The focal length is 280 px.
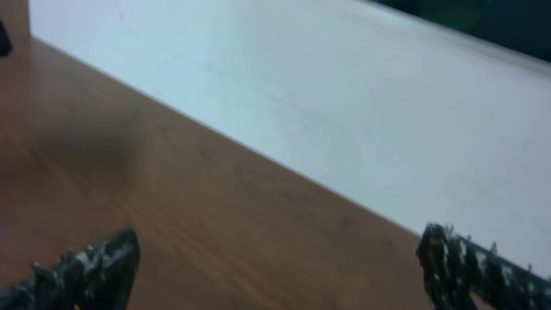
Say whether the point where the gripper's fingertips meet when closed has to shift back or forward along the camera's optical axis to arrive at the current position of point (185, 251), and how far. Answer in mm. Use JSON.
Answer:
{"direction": "forward", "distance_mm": 283}

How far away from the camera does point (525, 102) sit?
1.521ft

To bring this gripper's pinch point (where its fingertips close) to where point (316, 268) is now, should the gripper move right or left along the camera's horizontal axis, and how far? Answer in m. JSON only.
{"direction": "right", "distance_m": 0.066}

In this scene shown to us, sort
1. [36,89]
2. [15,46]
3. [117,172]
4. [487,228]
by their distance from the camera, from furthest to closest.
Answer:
[15,46] → [36,89] → [487,228] → [117,172]

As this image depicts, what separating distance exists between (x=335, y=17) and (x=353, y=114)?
0.621ft

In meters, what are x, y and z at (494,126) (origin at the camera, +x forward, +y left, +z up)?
(0.488, -0.392, 0.049)

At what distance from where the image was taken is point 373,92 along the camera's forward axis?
1.776 feet

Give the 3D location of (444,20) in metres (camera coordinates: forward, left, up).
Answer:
(0.494, -0.307, 0.239)

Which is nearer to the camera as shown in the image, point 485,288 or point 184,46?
point 485,288

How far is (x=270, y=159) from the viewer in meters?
0.664

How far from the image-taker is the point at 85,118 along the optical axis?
0.568 m

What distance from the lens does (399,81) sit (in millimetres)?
520

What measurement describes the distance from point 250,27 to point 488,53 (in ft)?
1.437

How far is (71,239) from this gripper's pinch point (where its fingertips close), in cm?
35.4

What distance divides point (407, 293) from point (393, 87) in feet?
1.172

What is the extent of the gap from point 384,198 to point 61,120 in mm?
672

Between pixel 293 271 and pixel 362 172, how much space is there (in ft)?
0.929

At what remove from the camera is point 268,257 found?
1.351 ft

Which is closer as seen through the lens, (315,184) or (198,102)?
(315,184)

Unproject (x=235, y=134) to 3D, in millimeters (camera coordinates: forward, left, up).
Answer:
(680, 91, 46)

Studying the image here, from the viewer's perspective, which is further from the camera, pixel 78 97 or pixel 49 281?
pixel 78 97

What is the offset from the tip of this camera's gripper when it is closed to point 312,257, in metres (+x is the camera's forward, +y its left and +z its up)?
(0.347, -0.063, -0.129)

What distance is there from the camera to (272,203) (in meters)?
0.525

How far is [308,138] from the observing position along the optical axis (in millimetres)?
616

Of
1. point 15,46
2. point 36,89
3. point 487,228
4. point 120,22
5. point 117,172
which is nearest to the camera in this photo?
point 117,172

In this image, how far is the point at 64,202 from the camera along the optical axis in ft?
1.250

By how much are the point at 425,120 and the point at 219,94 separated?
0.442m
